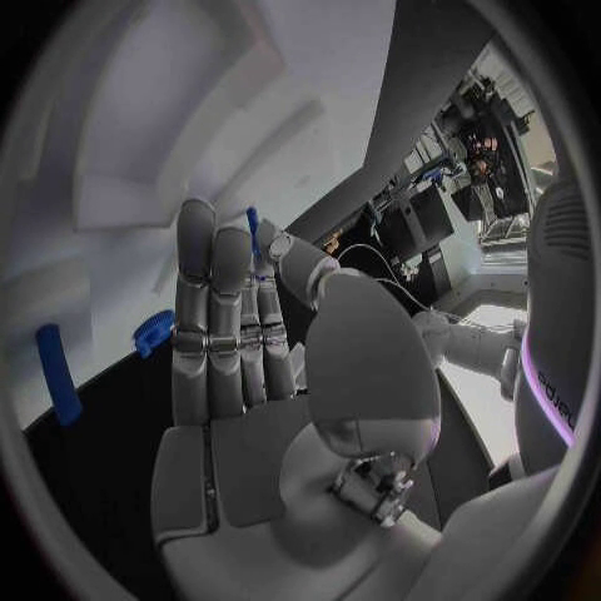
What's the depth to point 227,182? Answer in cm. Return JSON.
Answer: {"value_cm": 8.6}
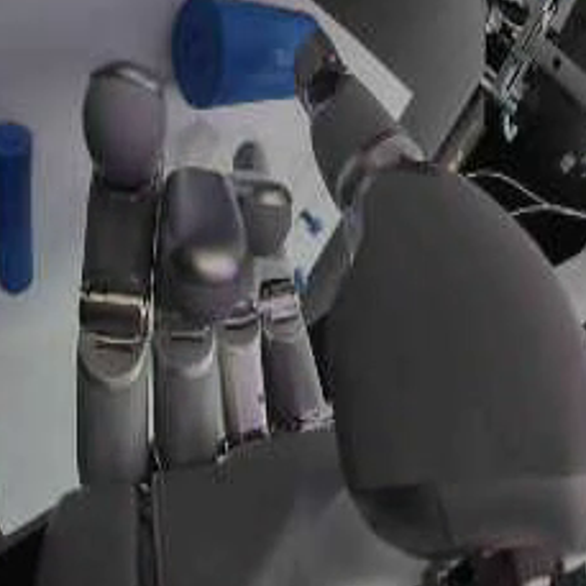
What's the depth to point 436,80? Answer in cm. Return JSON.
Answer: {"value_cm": 38.7}
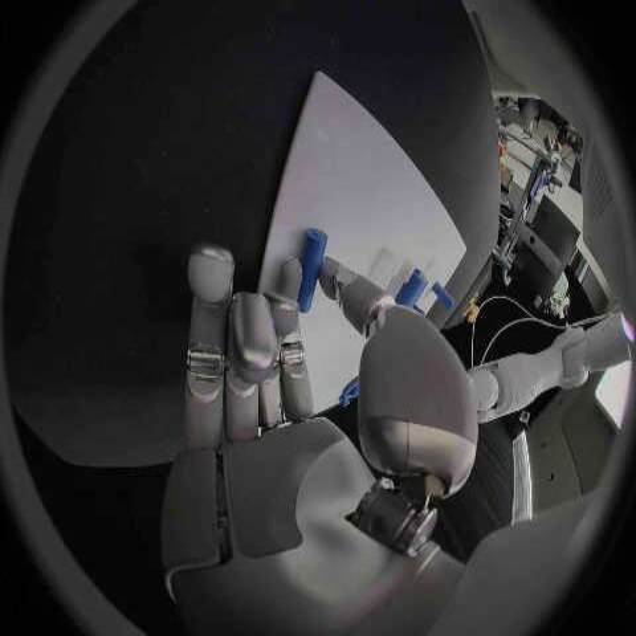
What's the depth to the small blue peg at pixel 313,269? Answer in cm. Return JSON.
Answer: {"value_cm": 12.5}
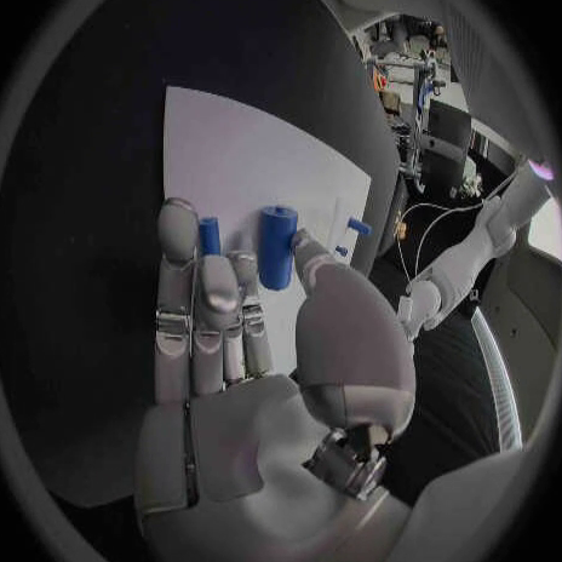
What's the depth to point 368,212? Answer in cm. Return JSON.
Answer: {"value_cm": 38.2}
